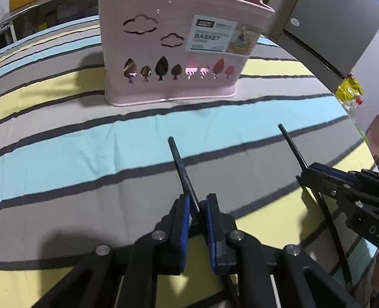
which of the pink basket at column 181, row 47 and the table at column 273, row 64 does the camera see from farther away Answer: table
which of pixel column 85, row 87 and pixel column 326, row 175 does the camera see from farther away Answer: pixel column 85, row 87
which of pixel column 295, row 29 and the thin black chopstick at column 179, row 165 does the camera see from farther away Answer: pixel column 295, row 29
